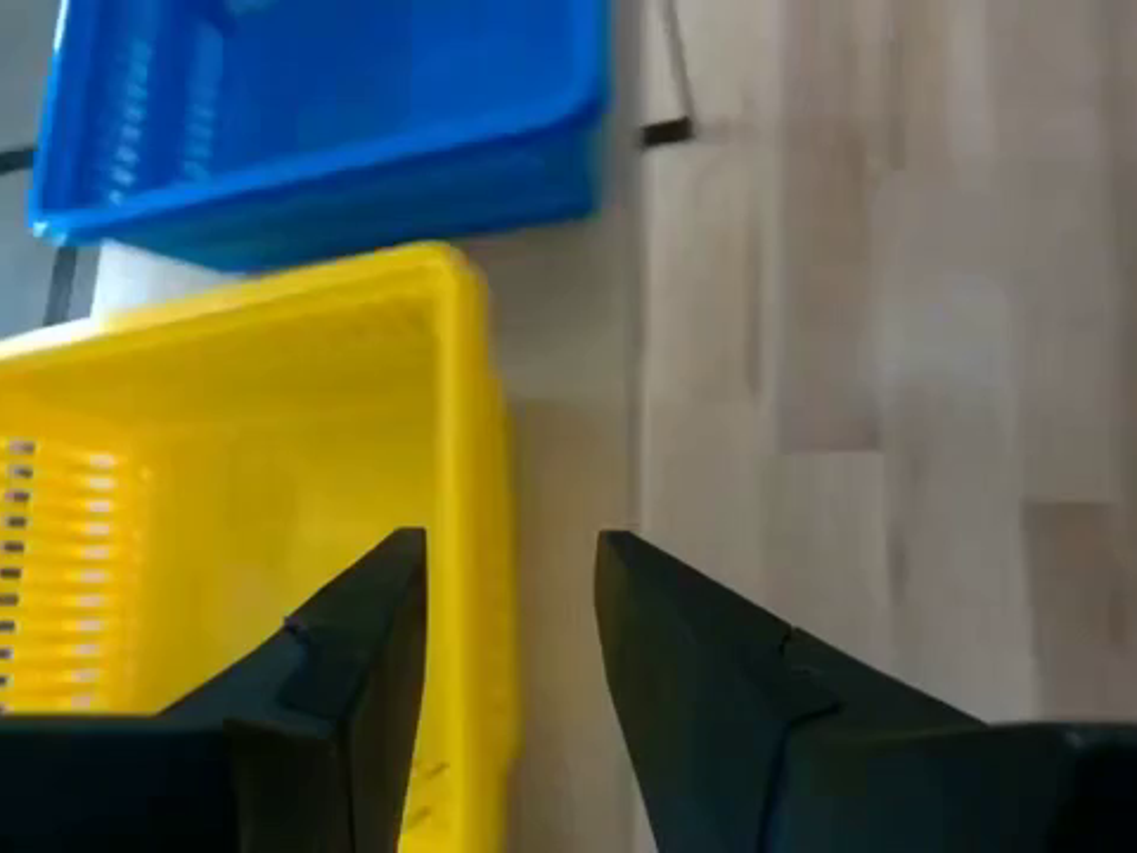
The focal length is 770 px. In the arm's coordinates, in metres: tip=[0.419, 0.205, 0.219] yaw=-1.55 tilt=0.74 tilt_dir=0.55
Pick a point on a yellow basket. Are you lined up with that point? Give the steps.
Yellow basket: pixel (216, 546)
Where the gripper would land if lowered vertically: (726, 617)
Error right in the picture: about -0.139 m
Error up in the picture: about 0.021 m
Picture right, in the arm's axes = (cos(yaw), sin(yaw)) = (cos(-1.55), sin(-1.55)) = (0.021, -1.000)
Picture up, in the arm's axes = (-sin(yaw), cos(yaw)) = (1.000, 0.021)
Move = error right * picture right + error up * picture up = -0.139 * (0.021, -1.000) + 0.021 * (1.000, 0.021) = (0.018, 0.139) m
Target = tip + move = (0.419, 0.205) + (0.018, 0.139) = (0.437, 0.344) m
Length of the move = sqrt(0.018^2 + 0.139^2) = 0.140 m
Lined up (within 0.02 m)? 0.140 >= 0.02, so no
